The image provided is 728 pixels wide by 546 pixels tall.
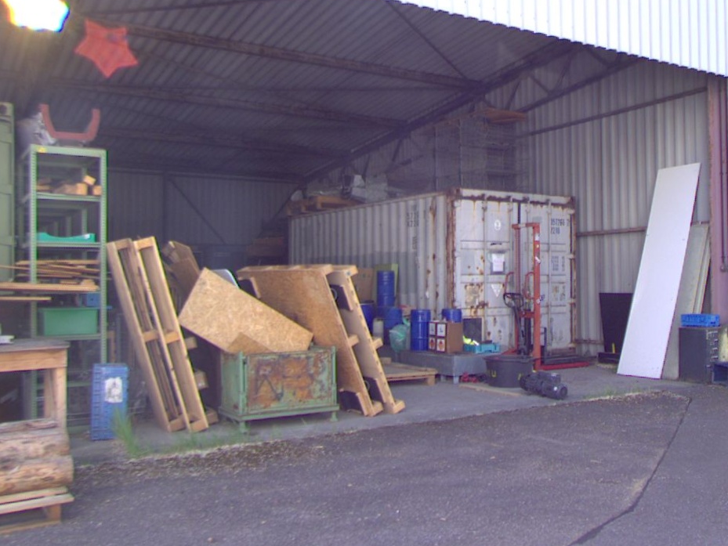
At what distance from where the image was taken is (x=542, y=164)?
527 inches

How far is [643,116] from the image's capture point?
447 inches

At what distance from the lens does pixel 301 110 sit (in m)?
16.2

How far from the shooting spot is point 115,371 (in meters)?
8.49

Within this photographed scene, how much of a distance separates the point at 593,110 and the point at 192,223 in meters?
12.0

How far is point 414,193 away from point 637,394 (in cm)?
495

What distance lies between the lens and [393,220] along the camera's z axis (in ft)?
41.6

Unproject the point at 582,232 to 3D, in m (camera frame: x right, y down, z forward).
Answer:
(3.59, -0.64, 12.44)

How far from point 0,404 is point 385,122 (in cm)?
1123

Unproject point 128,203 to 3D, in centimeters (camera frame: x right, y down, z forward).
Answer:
(-583, -169, 2033)

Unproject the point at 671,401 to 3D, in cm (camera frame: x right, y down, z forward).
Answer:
(336, 135, 815)

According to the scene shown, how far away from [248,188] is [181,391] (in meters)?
15.2

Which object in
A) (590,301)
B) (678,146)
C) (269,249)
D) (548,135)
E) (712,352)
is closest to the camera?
(712,352)

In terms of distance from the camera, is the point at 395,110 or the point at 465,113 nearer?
the point at 465,113

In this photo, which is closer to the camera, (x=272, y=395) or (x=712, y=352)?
(x=272, y=395)

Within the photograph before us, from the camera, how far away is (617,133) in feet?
38.9

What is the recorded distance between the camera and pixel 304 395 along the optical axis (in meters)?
7.31

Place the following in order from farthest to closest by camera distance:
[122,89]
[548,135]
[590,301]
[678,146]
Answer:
[122,89], [548,135], [590,301], [678,146]

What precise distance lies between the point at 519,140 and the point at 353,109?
14.4 ft

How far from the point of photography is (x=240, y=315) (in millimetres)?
7671

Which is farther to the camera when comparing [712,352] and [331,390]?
[712,352]

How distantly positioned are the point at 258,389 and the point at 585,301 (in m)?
7.08

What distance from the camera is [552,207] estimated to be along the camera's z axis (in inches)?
473
